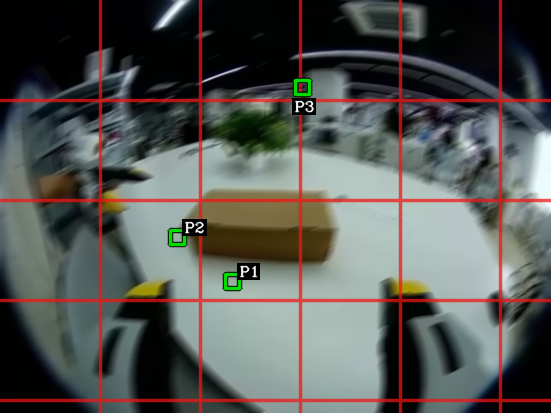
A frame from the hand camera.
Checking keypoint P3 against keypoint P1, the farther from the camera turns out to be keypoint P3.
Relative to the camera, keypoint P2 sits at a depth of 43 centimetres.
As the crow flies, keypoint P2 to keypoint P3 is 649 centimetres.
